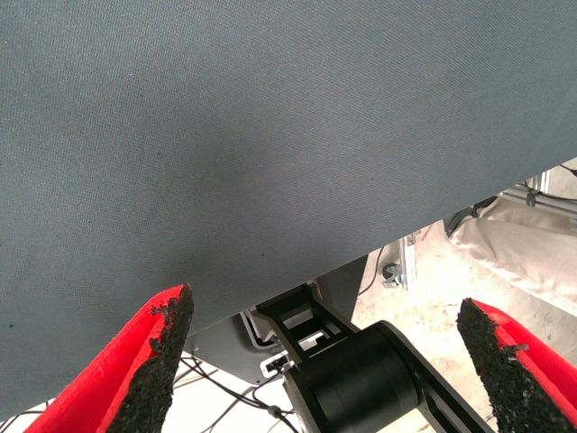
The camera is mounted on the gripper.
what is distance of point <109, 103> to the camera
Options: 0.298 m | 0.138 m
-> 0.138 m
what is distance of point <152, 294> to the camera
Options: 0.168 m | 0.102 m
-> 0.168 m
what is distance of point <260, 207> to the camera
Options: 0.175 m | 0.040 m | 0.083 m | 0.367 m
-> 0.175 m
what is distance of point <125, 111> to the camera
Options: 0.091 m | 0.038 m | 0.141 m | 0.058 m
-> 0.141 m
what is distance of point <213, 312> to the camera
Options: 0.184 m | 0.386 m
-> 0.184 m
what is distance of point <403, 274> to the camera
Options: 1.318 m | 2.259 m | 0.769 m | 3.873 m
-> 1.318 m
